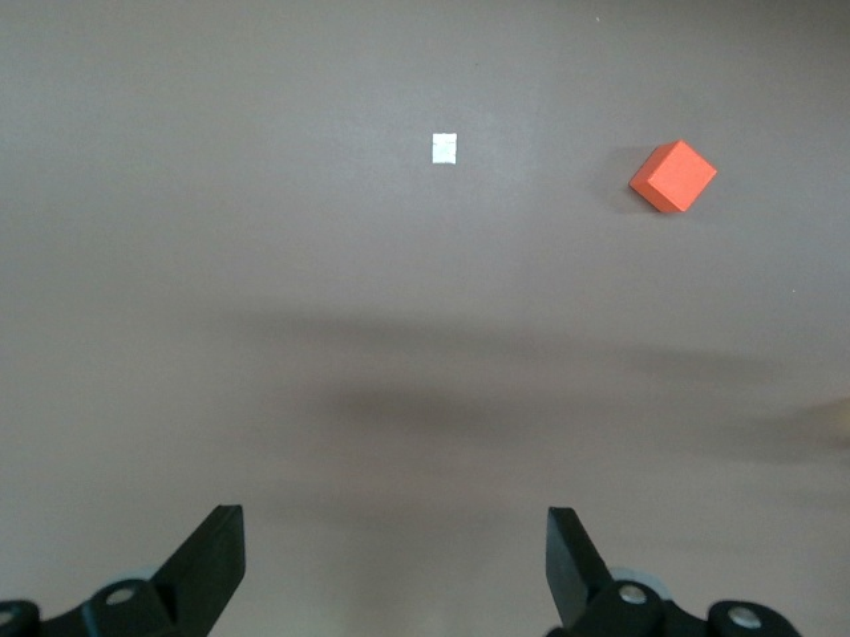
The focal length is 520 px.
In a left-to-right scan of the image, is the orange-red cube located at (674, 175) met before or after the midpoint?
after
To hold on to the orange-red cube located at (674, 175) for as long as possible while panning, which way should the camera go, left or right?
right
